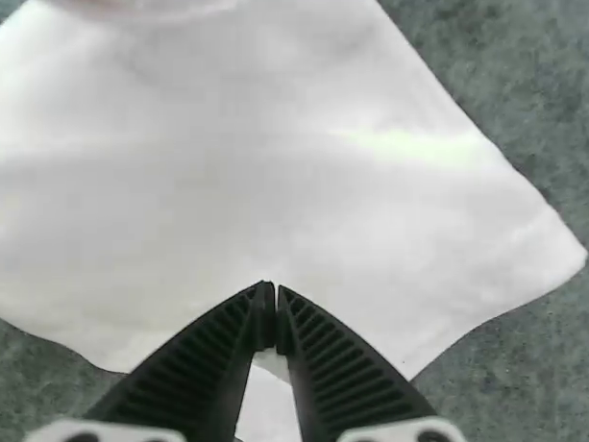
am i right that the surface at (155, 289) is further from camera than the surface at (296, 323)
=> Yes
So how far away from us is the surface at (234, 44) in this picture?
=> 14.3cm
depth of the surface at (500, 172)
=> 15.5cm
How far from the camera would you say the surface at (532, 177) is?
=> 16.5cm
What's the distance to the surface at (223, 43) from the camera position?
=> 14.3cm
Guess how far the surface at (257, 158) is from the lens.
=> 15.1cm
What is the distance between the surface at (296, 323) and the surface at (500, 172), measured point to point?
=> 9.6cm
